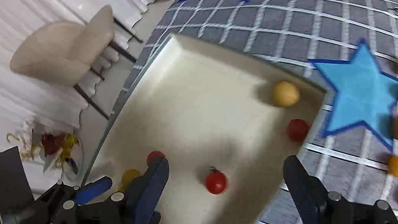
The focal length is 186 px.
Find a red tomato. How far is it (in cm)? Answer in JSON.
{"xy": [215, 182], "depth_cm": 15.8}
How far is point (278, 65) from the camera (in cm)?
16.3
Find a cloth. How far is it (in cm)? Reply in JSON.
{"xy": [336, 4], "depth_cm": 19.9}
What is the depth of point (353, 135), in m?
0.148
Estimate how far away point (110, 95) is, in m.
1.159
